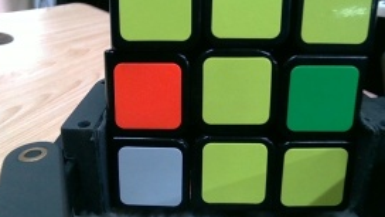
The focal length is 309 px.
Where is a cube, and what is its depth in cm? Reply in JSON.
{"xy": [238, 84], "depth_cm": 7.5}
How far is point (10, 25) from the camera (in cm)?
48.0
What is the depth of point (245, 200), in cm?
8.4
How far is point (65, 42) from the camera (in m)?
0.47
